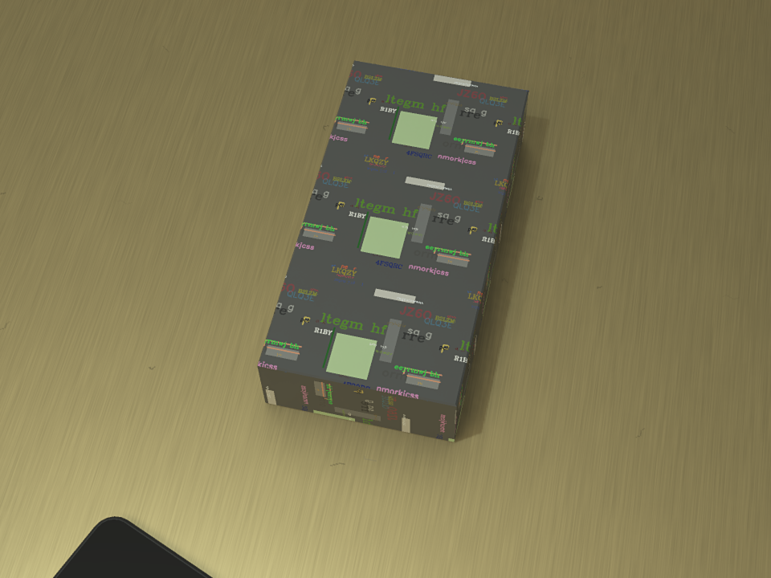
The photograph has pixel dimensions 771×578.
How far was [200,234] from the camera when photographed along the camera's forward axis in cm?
65.6

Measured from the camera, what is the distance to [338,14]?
727 mm

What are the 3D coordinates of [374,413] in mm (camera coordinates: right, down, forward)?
(-5, 55, 589)

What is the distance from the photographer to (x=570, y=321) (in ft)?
2.06

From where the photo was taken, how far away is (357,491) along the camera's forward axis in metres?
0.59

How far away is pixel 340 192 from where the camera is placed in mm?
620

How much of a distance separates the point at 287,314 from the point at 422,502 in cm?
10.3

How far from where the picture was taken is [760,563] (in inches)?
22.31

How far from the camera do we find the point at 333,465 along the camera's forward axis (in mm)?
593

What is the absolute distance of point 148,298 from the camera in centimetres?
63.8

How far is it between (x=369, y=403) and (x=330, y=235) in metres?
0.08

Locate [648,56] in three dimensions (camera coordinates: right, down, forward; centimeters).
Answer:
(14.1, -12.4, 70.8)

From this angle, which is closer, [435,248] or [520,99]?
[435,248]

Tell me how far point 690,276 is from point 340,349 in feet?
0.59

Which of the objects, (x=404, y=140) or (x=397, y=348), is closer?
(x=397, y=348)

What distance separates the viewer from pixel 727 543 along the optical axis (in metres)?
0.57

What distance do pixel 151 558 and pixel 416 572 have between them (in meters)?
0.11

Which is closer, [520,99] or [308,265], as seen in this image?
[308,265]

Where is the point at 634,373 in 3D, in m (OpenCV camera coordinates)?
(0.115, 0.039, 0.613)

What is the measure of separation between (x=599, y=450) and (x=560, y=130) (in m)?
0.18

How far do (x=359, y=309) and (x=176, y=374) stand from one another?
9.6 cm
